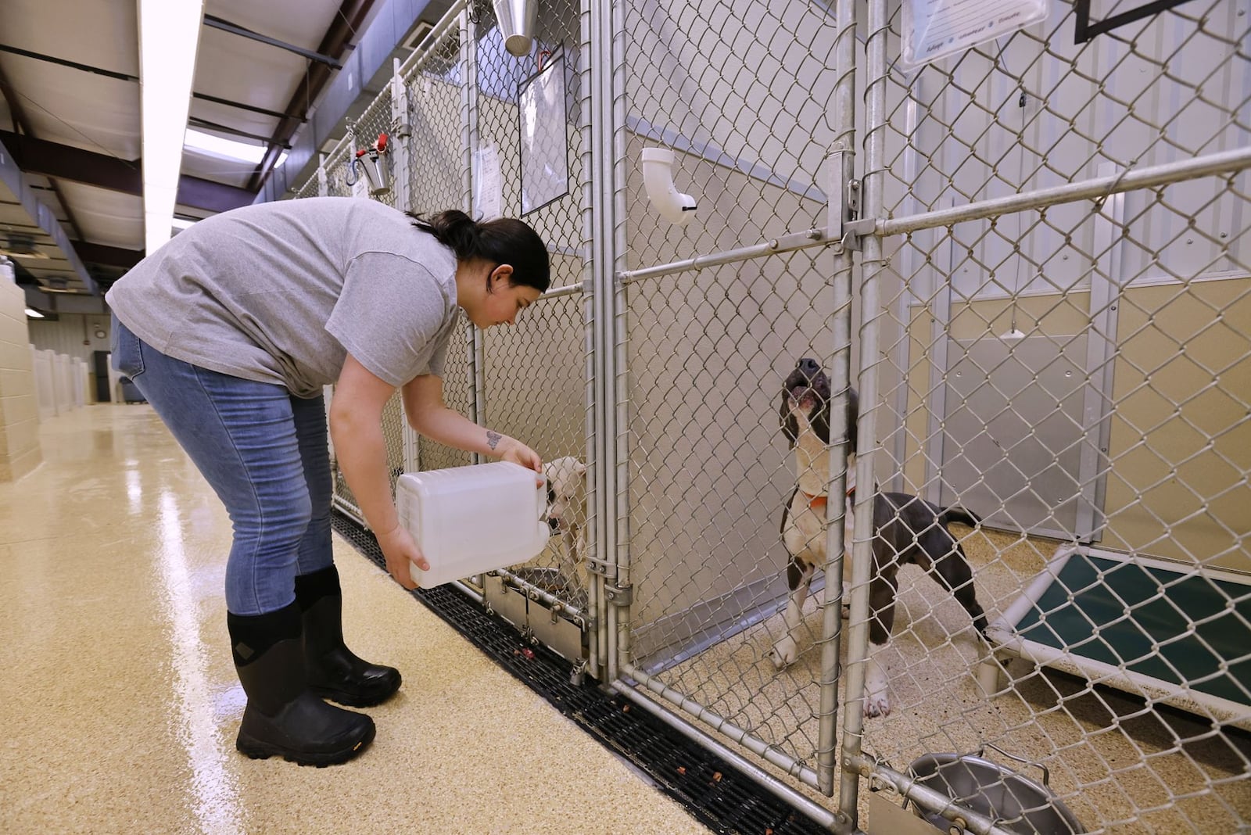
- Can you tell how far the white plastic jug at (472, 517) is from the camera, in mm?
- 1439 millimetres
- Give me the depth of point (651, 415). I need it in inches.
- 71.7 inches
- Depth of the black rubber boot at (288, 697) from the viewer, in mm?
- 1373 millimetres
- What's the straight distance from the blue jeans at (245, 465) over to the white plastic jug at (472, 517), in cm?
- 44.1 centimetres
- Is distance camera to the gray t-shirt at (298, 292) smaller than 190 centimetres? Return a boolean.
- true
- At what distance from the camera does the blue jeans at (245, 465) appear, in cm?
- 129.7 centimetres
